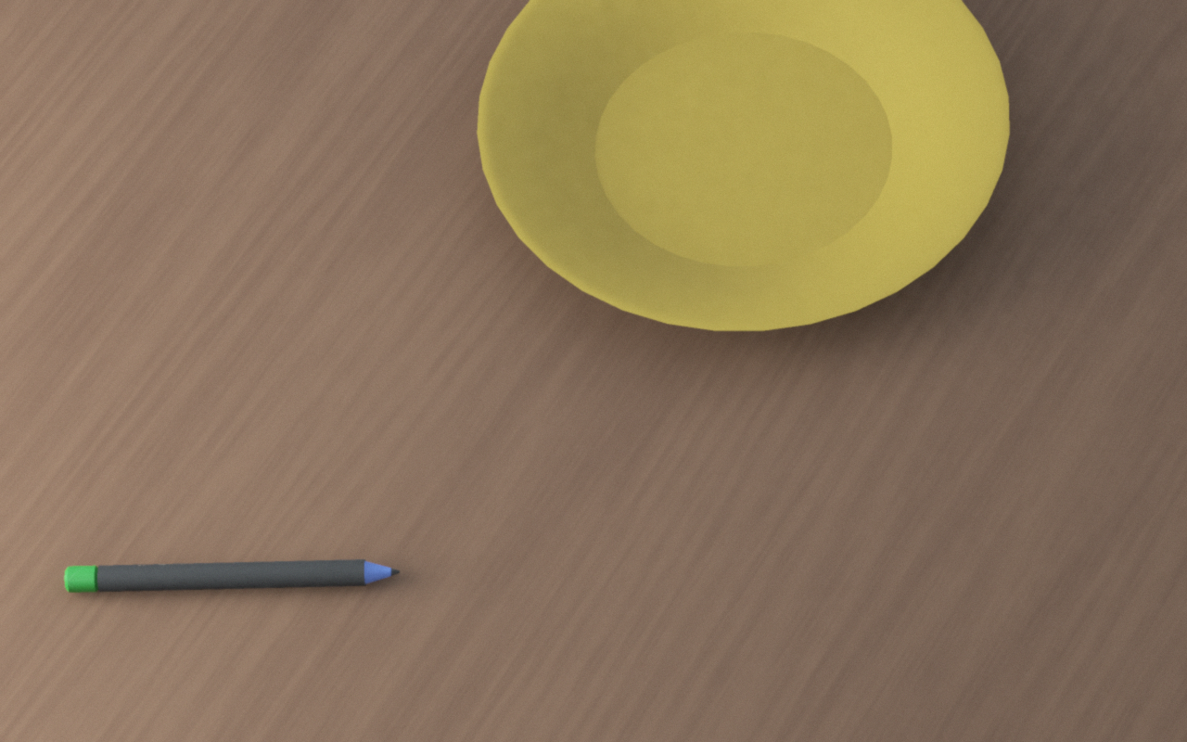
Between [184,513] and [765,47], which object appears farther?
[765,47]

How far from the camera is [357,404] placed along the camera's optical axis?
1.343m

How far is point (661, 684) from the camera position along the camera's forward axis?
127.9 centimetres

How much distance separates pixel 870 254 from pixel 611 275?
8.2cm

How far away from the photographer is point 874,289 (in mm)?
1335

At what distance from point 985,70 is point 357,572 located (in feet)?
0.877

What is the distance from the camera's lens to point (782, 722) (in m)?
1.270

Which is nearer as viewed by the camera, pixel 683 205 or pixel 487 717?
pixel 487 717

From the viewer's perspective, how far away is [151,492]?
4.354ft

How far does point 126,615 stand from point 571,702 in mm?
140

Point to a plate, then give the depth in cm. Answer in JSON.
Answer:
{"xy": [743, 149], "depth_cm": 138.9}

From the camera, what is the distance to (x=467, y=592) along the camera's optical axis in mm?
1301

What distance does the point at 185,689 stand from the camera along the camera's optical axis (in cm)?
128.6

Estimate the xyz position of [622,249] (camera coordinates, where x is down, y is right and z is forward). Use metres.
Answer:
(-0.039, 0.009, 1.362)

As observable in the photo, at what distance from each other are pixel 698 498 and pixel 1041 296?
132 mm

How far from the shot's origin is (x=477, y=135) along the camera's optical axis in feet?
4.602

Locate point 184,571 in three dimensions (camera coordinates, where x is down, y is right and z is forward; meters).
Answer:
(0.061, -0.124, 1.300)
